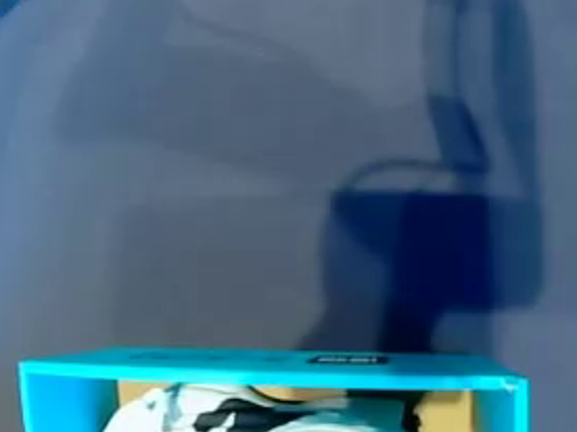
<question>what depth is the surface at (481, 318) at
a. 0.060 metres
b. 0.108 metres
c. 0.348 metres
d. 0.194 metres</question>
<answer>c. 0.348 metres</answer>
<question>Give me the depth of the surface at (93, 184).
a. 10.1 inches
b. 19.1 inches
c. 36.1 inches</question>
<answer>b. 19.1 inches</answer>
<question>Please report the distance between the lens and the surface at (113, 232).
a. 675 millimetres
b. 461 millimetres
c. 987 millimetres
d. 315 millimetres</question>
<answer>b. 461 millimetres</answer>
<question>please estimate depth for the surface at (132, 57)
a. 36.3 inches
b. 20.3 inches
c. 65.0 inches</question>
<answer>b. 20.3 inches</answer>
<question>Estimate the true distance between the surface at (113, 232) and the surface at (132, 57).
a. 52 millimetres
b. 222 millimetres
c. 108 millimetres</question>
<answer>b. 222 millimetres</answer>
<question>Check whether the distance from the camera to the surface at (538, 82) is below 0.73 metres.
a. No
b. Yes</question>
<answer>b. Yes</answer>
